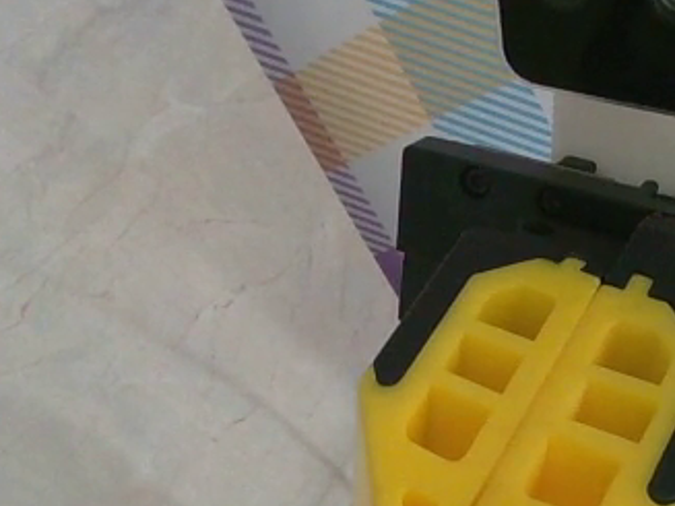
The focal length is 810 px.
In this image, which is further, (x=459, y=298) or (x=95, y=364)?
(x=95, y=364)

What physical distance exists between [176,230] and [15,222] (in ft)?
0.354

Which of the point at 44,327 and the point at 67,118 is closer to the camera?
the point at 44,327

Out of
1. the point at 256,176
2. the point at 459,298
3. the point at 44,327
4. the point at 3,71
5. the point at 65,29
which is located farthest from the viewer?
the point at 256,176

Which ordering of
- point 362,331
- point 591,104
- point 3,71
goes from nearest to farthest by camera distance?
point 591,104
point 3,71
point 362,331

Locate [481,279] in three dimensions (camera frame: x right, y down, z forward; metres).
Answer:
(0.023, 0.004, 0.130)

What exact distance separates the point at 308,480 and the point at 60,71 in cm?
28.5

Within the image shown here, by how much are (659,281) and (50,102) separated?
1.327 feet

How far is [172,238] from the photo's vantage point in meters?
0.499

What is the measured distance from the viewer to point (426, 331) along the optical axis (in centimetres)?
12.5

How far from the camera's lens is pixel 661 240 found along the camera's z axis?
130 millimetres

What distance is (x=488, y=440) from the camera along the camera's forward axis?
4.30 inches

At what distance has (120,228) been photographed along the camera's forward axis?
0.471 meters

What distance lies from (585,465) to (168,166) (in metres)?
0.444

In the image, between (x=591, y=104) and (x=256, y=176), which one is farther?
(x=256, y=176)

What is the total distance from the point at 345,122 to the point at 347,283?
0.153m

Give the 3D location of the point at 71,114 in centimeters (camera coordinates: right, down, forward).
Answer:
(-14.7, -7.6, 47.1)

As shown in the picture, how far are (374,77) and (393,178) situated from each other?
88mm

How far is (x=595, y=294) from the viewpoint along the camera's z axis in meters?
0.124

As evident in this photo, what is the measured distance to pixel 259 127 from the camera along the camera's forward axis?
24.08 inches

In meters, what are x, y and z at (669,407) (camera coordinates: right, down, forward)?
(0.046, 0.021, 0.108)

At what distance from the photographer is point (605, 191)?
145mm

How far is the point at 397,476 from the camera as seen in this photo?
0.108 meters
